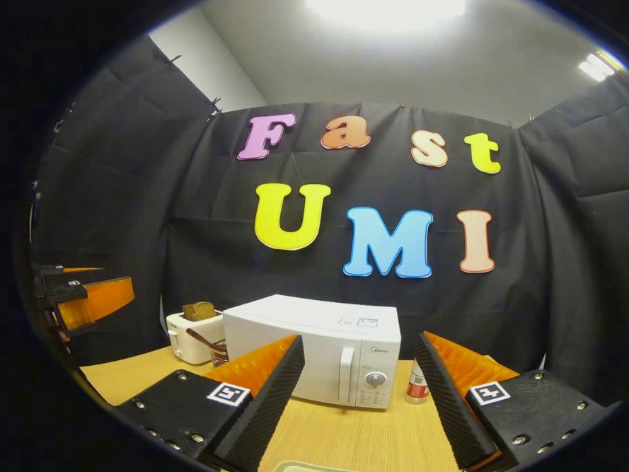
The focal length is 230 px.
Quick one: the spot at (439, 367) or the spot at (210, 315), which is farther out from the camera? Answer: The spot at (210, 315).
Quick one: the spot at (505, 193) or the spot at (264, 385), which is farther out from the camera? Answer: The spot at (505, 193).
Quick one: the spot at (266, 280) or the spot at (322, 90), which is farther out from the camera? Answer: The spot at (322, 90).
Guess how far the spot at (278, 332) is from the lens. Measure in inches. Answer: 17.5 inches.
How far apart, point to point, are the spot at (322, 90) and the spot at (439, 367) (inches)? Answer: 111.5 inches.
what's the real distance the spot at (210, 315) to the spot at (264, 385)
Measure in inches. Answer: 27.2 inches.
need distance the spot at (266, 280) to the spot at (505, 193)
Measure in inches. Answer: 46.5 inches.
